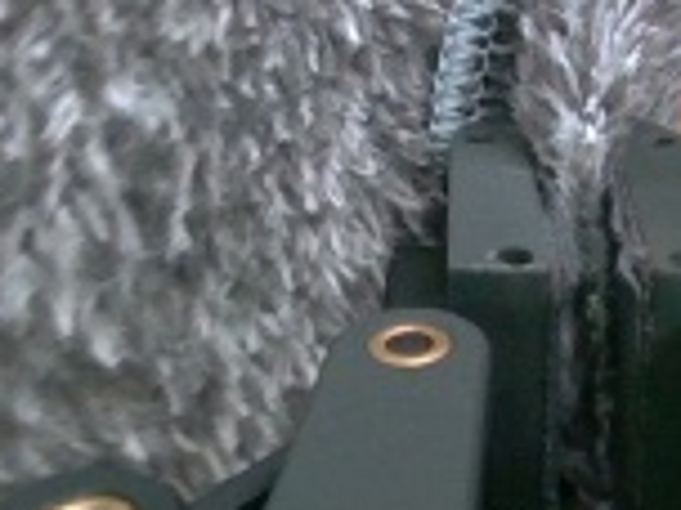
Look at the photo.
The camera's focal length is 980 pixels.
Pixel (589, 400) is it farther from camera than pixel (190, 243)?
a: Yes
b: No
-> b: No
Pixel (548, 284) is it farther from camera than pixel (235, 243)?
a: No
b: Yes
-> a: No
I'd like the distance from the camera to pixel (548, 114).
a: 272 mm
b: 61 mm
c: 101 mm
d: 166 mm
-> c: 101 mm
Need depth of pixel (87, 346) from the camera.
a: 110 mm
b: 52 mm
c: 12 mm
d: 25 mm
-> a: 110 mm
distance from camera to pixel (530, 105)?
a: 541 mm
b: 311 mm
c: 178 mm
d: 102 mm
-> d: 102 mm
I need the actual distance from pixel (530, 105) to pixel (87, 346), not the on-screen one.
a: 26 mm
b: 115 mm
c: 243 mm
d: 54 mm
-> d: 54 mm
